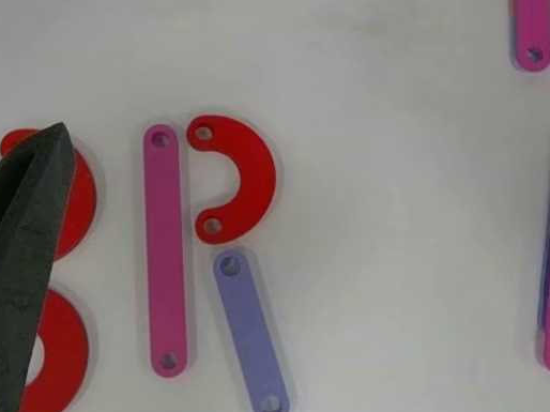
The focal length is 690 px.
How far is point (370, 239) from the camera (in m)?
0.37
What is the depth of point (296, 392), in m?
0.34
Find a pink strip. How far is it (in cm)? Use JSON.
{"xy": [167, 289], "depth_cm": 34.6}
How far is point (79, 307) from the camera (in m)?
0.34
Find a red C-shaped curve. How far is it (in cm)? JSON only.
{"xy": [219, 134], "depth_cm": 37.3}
